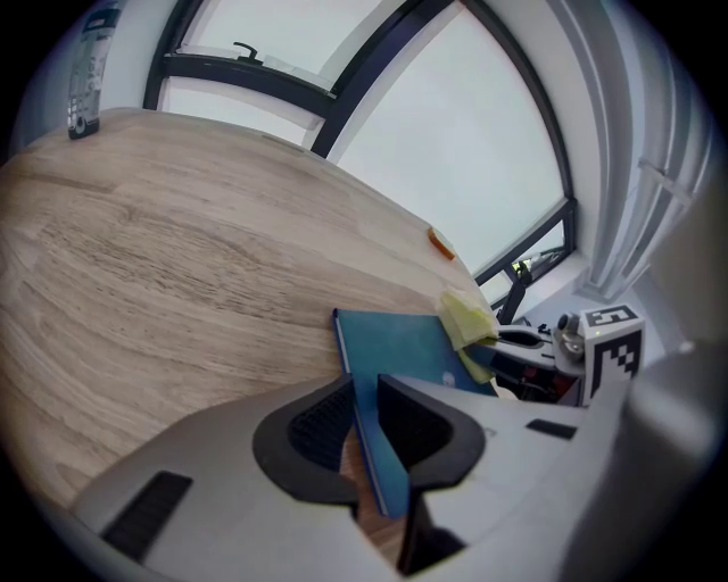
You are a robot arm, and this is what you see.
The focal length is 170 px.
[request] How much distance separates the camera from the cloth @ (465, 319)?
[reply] 17.4 centimeters
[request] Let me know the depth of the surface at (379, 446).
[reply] 8.3 centimeters
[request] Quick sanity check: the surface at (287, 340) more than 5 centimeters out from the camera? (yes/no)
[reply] Yes
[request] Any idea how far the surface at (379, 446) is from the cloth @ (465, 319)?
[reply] 15.2 centimeters
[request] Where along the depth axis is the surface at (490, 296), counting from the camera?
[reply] 175.5 centimeters
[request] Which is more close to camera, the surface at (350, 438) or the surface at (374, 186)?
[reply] The surface at (350, 438)
